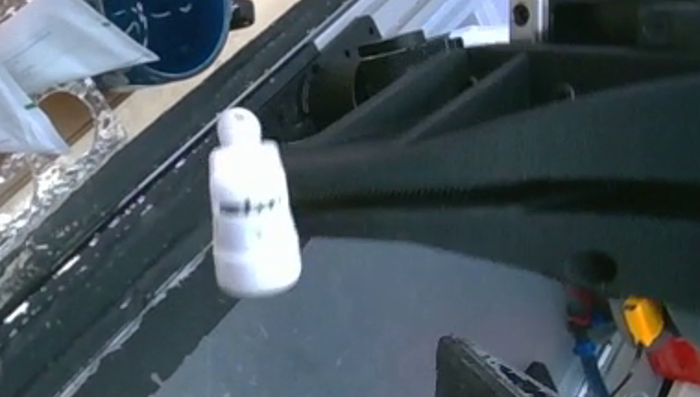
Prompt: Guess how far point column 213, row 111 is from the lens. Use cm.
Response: 59.4 centimeters

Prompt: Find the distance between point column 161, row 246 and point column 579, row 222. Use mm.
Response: 421 millimeters

